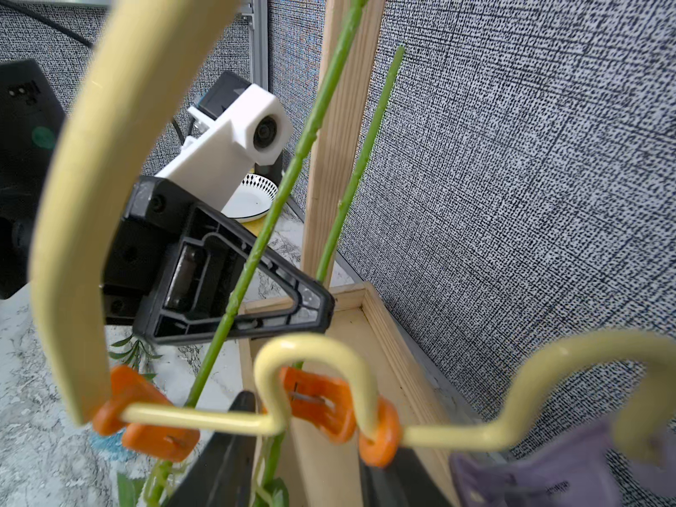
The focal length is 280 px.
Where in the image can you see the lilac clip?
(546, 478)

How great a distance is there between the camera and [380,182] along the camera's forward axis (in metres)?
0.515

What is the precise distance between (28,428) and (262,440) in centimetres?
43.4

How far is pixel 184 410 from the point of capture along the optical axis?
7.7 cm

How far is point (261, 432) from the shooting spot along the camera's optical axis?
0.241 feet

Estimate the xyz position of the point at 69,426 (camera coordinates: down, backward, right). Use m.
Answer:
(0.205, -0.324, -0.339)

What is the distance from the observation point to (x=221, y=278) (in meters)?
0.136

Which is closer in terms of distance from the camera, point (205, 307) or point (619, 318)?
point (205, 307)

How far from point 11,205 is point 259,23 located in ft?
2.456

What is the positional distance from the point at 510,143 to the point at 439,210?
0.396ft

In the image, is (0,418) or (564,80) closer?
(564,80)

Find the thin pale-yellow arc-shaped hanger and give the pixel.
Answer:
(85,175)

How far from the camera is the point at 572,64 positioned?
0.274m

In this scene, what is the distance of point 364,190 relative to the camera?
55.7 cm

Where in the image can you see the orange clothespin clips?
(317, 406)

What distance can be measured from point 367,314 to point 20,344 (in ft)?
1.799

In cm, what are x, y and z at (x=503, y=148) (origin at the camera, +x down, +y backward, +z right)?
(-11.0, -33.9, 18.2)

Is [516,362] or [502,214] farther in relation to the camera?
[516,362]

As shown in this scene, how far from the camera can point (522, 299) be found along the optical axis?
1.202 feet

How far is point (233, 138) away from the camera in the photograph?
14.5 centimetres
